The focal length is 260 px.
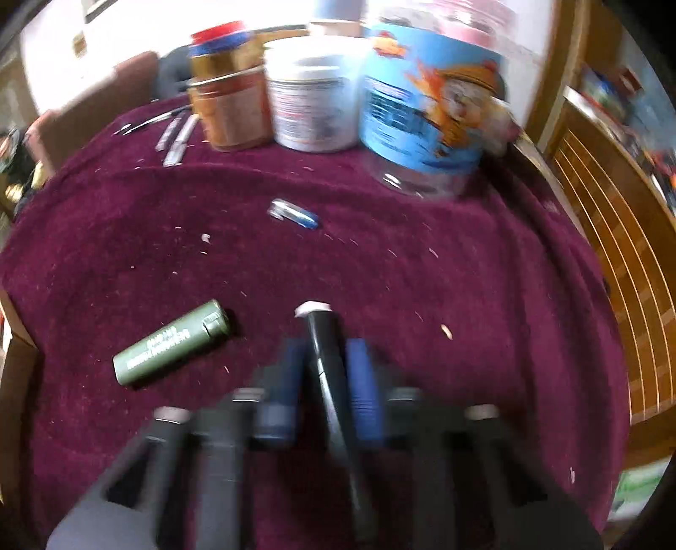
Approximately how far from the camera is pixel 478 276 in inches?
5.77

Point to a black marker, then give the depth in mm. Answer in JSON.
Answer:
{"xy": [328, 364], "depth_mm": 106}

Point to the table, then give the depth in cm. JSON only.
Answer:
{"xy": [127, 254], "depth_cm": 16.5}

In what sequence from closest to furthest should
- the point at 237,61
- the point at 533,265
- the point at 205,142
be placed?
the point at 533,265, the point at 237,61, the point at 205,142

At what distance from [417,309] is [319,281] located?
5.7 cm

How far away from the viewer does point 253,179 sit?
0.20 meters

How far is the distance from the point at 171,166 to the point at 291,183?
14.6cm

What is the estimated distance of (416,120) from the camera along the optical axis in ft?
0.46

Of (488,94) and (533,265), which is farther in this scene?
(533,265)

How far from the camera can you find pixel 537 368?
111 mm

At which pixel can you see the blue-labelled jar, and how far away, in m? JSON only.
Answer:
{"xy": [427, 114], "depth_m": 0.133}

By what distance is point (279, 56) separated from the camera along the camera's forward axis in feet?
0.53

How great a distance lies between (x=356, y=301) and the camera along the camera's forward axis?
14.2cm

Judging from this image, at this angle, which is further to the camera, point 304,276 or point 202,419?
point 304,276

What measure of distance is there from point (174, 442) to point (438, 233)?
18.2 centimetres

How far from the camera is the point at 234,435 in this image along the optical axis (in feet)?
0.20

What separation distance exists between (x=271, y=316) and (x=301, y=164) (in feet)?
0.46

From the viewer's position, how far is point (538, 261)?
141 mm

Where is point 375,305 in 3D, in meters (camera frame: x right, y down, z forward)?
(0.028, 0.015, 0.140)

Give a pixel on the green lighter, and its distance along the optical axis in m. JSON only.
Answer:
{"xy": [171, 343], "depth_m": 0.118}

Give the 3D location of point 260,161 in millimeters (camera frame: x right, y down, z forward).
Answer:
(-58, -105, 215)
